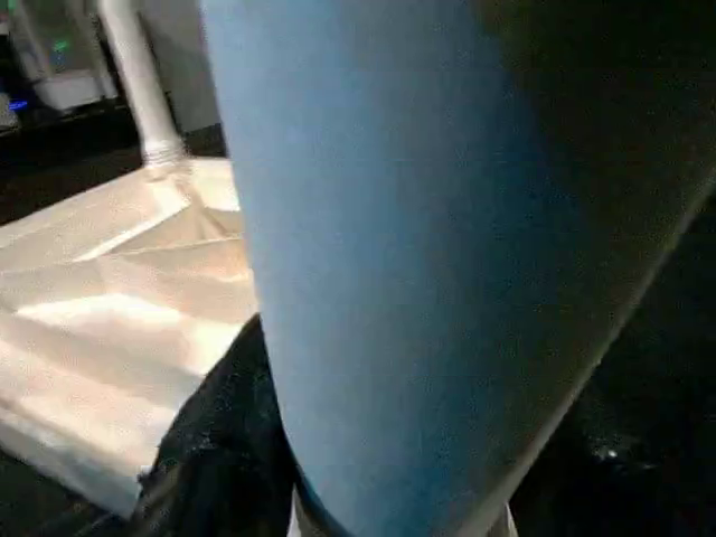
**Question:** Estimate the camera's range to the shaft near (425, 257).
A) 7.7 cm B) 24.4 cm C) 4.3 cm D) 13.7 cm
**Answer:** C

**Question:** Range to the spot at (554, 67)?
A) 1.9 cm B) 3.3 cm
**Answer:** B

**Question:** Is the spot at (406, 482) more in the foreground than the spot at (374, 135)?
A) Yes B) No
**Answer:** B

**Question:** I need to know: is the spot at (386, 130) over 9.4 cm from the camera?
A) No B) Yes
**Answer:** A

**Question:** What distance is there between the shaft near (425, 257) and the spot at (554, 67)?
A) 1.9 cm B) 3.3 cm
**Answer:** A

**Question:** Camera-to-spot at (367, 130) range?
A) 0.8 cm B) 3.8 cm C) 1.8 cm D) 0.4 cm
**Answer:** B

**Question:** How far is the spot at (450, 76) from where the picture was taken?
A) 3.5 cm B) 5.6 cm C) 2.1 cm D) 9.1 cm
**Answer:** A

